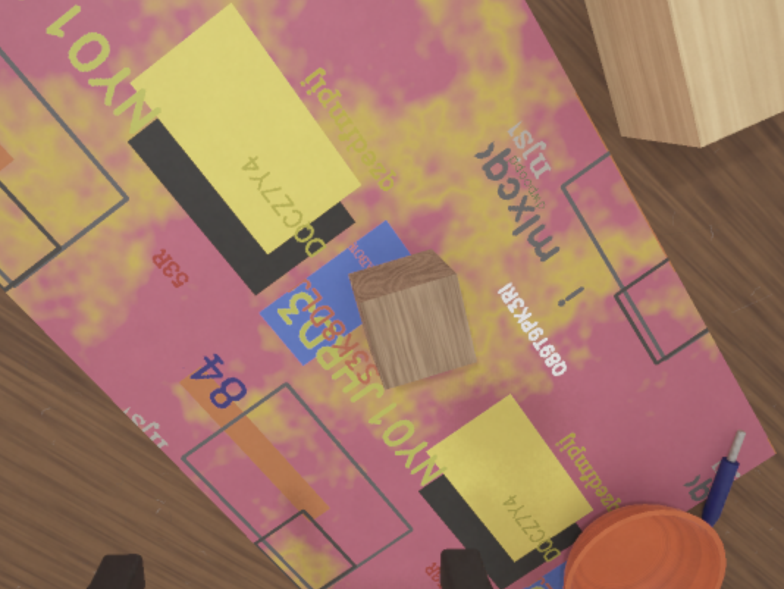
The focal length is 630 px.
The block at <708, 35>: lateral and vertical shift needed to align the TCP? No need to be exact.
0.14 metres right and 0.13 metres up in the gripper's own frame.

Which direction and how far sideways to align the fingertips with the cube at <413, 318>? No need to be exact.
Roughly 0.04 metres right.

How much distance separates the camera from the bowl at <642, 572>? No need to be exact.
Estimated at 0.35 metres.

